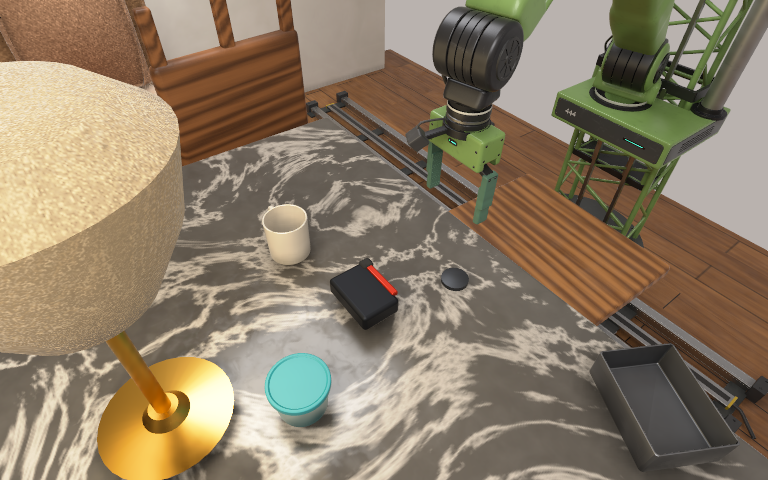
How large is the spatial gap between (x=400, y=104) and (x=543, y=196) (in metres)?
1.72

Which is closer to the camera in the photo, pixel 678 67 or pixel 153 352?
pixel 153 352

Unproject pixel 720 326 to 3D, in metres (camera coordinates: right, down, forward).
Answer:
(1.289, 0.331, 1.769)

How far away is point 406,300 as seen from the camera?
90.6cm

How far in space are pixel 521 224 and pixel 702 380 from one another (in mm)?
855

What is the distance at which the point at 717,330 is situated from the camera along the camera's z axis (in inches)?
69.13

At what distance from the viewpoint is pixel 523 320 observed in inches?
34.40

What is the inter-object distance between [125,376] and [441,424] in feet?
1.75

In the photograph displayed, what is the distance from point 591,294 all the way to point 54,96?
3.981 ft

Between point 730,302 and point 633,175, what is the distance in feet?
2.61

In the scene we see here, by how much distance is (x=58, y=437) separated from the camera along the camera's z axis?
707 mm

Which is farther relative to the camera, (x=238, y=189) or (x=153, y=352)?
(x=238, y=189)

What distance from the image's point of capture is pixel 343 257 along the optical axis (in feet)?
3.24

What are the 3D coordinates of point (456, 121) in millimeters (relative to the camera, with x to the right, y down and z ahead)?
(100, -164, 640)

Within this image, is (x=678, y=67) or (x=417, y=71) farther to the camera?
(x=417, y=71)

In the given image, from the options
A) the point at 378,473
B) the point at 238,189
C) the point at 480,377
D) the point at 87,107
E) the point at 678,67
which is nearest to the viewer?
the point at 87,107

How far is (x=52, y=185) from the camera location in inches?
12.76

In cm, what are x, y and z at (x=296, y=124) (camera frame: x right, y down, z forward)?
(-30.4, -40.2, 160.7)

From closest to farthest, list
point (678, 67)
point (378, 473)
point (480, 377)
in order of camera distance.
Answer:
1. point (378, 473)
2. point (480, 377)
3. point (678, 67)

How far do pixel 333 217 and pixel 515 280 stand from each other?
1.420 ft

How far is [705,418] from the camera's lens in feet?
2.33

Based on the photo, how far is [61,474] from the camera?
669mm

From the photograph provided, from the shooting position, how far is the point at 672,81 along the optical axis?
1303 mm
